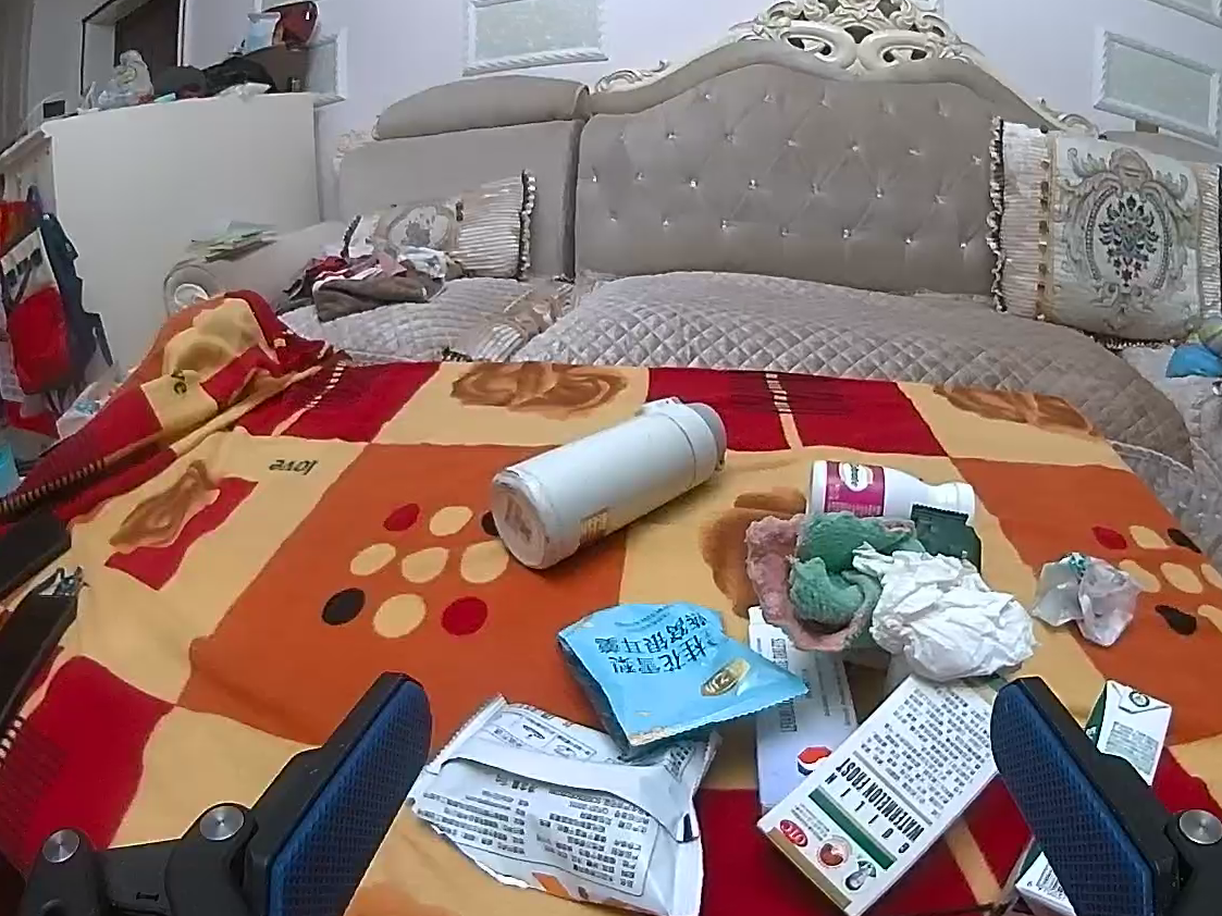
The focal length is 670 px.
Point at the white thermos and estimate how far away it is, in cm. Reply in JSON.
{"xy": [605, 481], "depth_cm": 40.0}
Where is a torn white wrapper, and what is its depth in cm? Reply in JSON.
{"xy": [567, 802], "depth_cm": 22.7}
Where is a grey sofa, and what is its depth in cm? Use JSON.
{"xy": [809, 312], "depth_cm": 132.3}
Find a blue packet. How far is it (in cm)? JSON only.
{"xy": [676, 672], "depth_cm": 28.9}
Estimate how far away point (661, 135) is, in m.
1.567
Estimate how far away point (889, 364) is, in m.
1.180
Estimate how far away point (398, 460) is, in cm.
52.3
